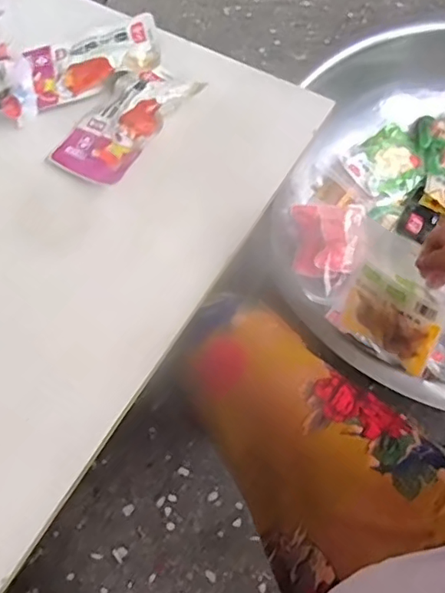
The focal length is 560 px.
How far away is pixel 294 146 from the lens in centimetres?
47.6

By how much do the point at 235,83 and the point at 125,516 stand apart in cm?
60.4

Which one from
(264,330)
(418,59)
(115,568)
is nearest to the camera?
(264,330)

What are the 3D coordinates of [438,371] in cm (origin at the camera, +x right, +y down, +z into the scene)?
(29.3, 10.2, 74.5)

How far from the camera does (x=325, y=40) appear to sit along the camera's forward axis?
3.799ft

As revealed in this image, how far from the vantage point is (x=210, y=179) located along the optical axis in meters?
0.458

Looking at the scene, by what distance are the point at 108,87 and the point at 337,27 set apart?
2.787ft

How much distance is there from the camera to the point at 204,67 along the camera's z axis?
0.511 m

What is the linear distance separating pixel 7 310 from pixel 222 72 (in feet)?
0.917

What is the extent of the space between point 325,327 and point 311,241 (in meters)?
0.229

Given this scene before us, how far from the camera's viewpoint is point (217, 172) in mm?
461

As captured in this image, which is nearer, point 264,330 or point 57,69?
point 264,330

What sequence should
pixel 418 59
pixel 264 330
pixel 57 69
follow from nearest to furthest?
1. pixel 264 330
2. pixel 57 69
3. pixel 418 59

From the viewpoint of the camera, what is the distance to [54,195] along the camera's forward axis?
0.463 meters

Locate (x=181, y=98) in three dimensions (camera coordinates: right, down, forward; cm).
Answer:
(-3.6, -17.2, 48.7)

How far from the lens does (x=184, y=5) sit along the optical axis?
4.088 feet

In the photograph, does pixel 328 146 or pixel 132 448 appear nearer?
pixel 132 448

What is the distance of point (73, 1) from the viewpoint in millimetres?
569

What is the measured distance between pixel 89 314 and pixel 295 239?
512 millimetres

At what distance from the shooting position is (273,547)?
43.2 cm

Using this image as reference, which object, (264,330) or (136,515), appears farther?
(136,515)

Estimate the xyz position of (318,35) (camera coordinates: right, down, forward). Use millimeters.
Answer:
(200, -545, 1168)

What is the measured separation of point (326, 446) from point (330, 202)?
0.615 m
